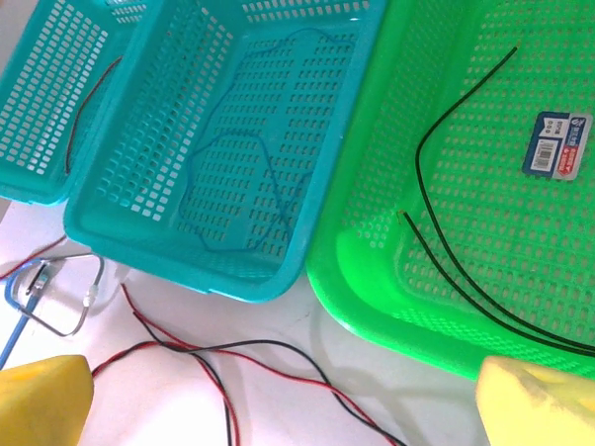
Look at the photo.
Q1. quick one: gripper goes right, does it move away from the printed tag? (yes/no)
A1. no

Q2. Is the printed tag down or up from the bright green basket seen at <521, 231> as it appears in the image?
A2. up

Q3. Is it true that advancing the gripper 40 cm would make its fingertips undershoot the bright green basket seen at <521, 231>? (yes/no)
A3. no

